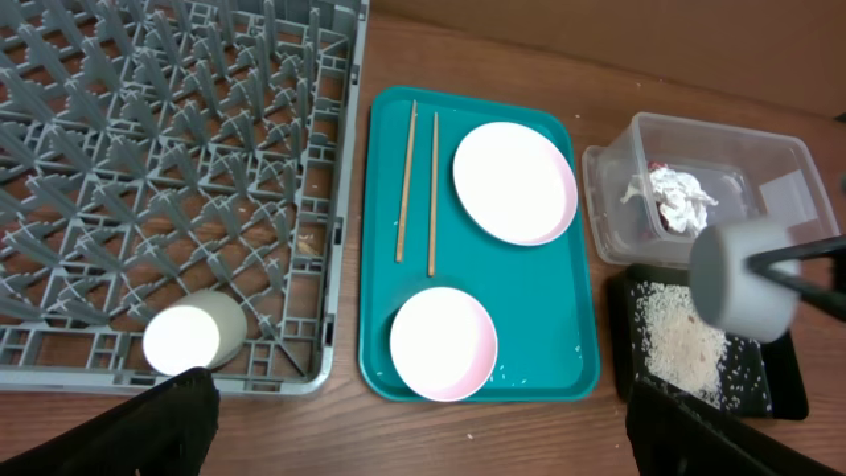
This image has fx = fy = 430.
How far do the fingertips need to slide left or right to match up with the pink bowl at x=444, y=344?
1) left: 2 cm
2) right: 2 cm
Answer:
2)
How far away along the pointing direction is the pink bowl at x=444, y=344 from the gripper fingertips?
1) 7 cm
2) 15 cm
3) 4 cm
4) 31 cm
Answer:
4)
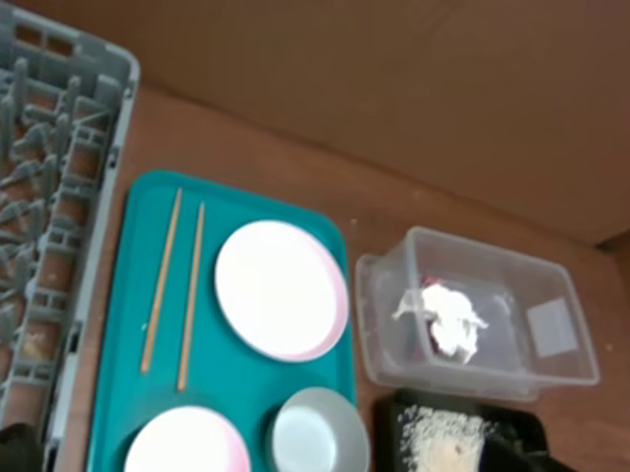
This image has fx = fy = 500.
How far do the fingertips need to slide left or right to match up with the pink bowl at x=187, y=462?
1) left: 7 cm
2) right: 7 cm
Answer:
1)
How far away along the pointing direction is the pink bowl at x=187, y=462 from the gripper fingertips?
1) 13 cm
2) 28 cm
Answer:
2)
